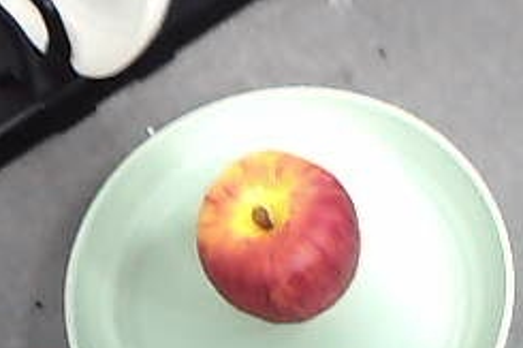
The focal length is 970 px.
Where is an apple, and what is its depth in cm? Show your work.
Pixel: (276, 218)
Endpoints: (203, 200), (352, 274)
Apparent size = sqrt((352 - 203)^2 + (274 - 200)^2) = 166 px
Real size: about 7.1 cm
Depth = focal length * real size / apparent size = 970 * 7.1 / 166 = 41.5 cm
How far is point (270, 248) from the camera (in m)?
0.397
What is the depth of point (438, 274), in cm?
45.0
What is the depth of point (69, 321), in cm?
42.4
